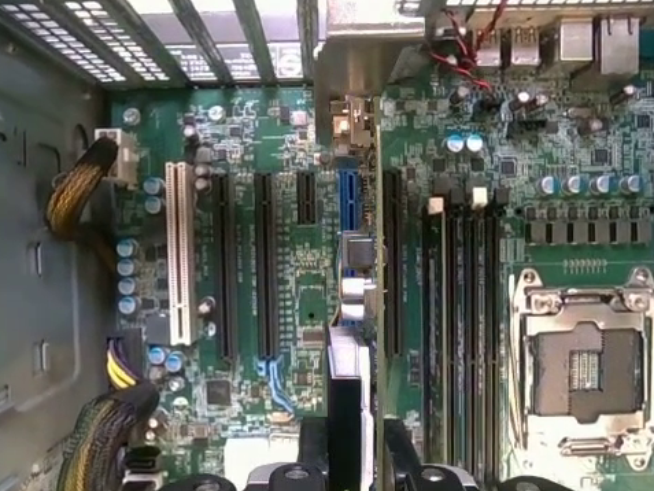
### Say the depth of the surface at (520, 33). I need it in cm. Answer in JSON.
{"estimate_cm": 24.8}

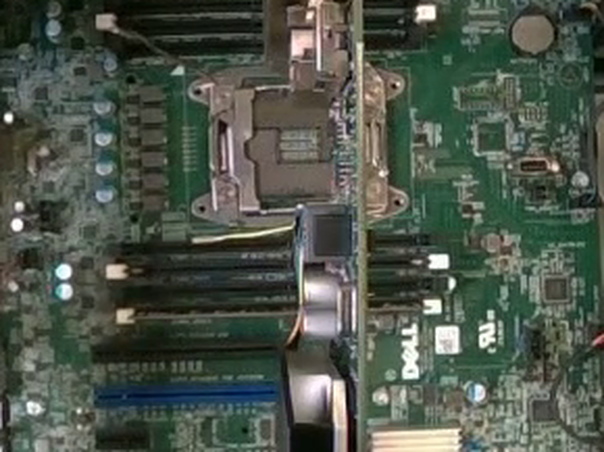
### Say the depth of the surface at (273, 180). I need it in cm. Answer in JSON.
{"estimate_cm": 38.9}

